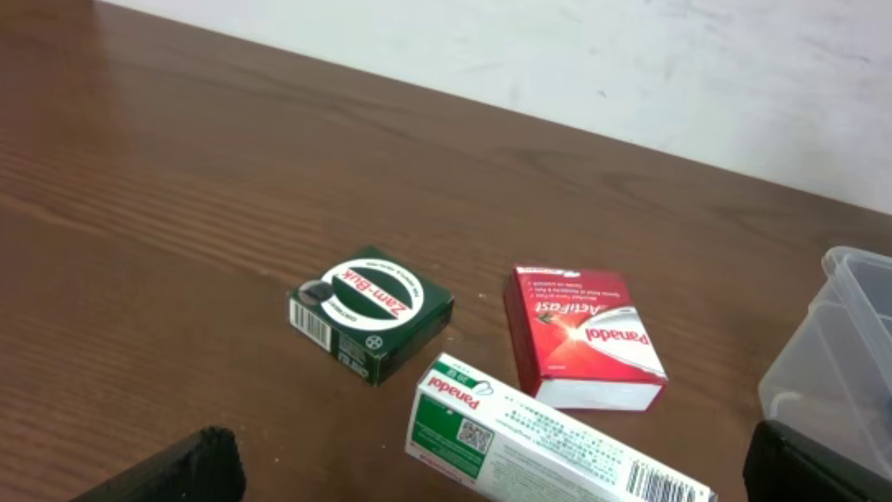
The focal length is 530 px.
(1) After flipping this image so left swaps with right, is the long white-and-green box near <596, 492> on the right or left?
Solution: left
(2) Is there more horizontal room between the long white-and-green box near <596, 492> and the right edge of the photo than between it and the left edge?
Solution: no
